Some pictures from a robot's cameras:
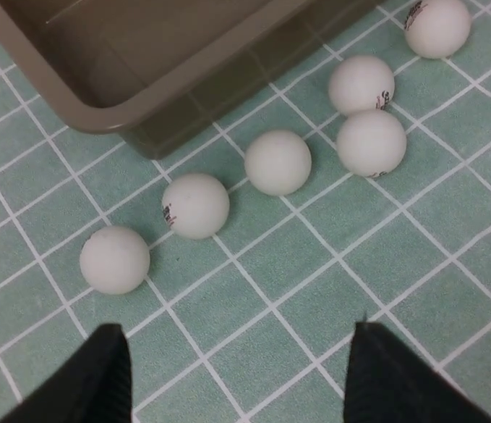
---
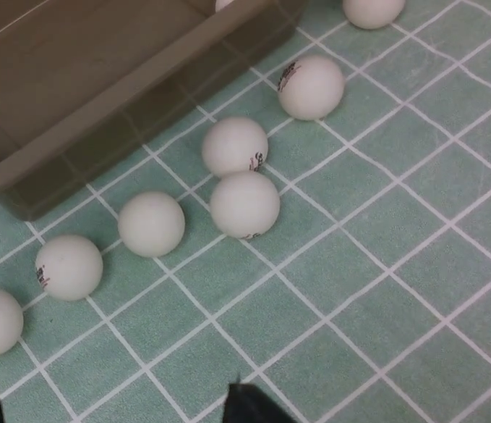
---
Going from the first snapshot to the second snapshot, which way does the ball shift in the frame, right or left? left
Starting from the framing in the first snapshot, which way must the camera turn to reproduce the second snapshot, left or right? right
